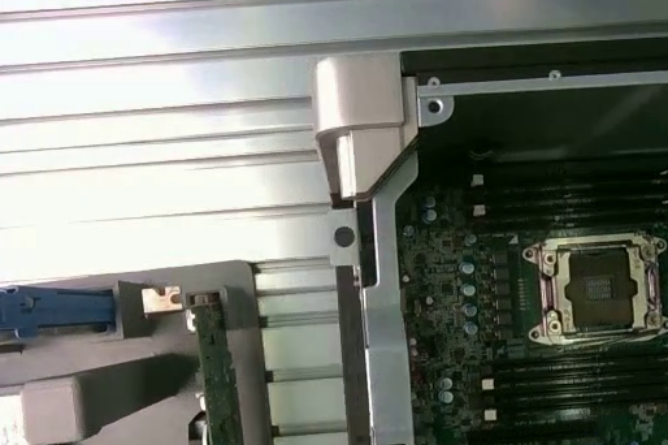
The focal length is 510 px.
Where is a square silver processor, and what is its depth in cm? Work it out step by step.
Location: (598, 280)
Edges: (541, 293), (657, 285)
Apparent size = sqrt((657 - 541)**2 + (293 - 285)**2) = 116 px
True size ~ 8.2 cm
Distance = focal length * true size / apparent size = 510 * 8.2 / 116 = 36.1 cm
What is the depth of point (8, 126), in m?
0.373
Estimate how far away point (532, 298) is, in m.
0.355
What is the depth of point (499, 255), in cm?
34.9
